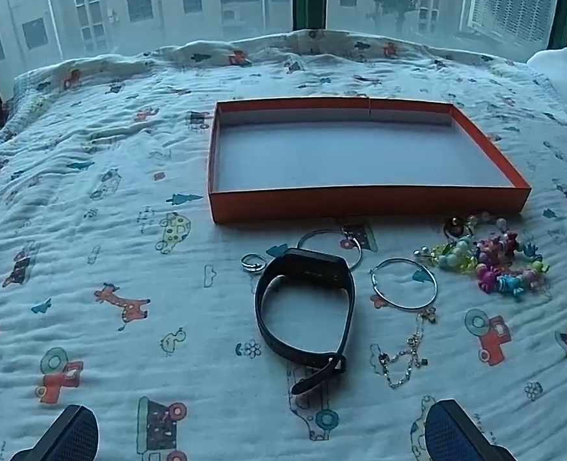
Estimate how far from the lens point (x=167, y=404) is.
It's 0.204 metres away.
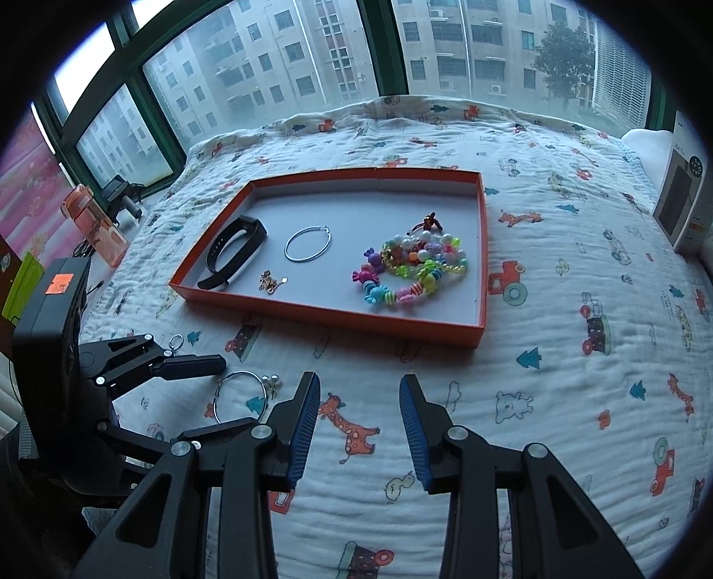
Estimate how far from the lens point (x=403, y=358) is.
It's 0.180 metres away.
